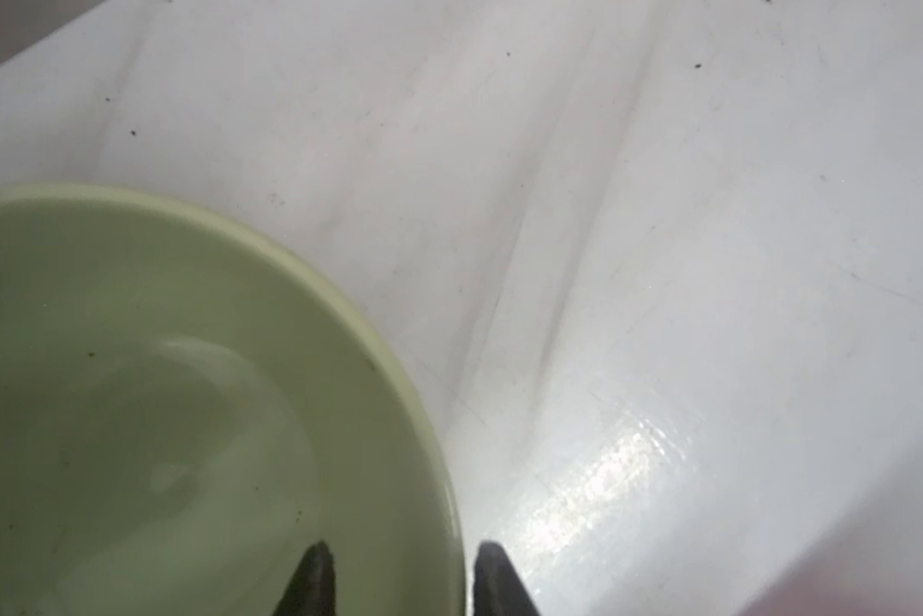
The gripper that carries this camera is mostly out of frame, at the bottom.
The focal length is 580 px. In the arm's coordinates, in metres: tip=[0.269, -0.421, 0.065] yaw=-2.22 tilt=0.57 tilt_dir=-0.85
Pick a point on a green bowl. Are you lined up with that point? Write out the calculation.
Green bowl: pixel (160, 381)
Going straight down, the gripper lands at: (401, 585)
Gap right in the picture ~ -0.049 m
Gap up in the picture ~ 0.027 m
Picture right, in the arm's axes = (cos(yaw), sin(yaw)) = (cos(-2.22), sin(-2.22)) = (-0.605, -0.797)
Picture up, in the arm's axes = (-sin(yaw), cos(yaw)) = (0.797, -0.605)
Move = gap right * picture right + gap up * picture up = -0.049 * (-0.605, -0.797) + 0.027 * (0.797, -0.605) = (0.051, 0.023) m
Goal = tip + move = (0.269, -0.421) + (0.051, 0.023) = (0.320, -0.398) m
Distance to move = sqrt(0.051**2 + 0.023**2) = 0.056 m
Lined up (within 0.02 m)? 0.056 >= 0.02, so no
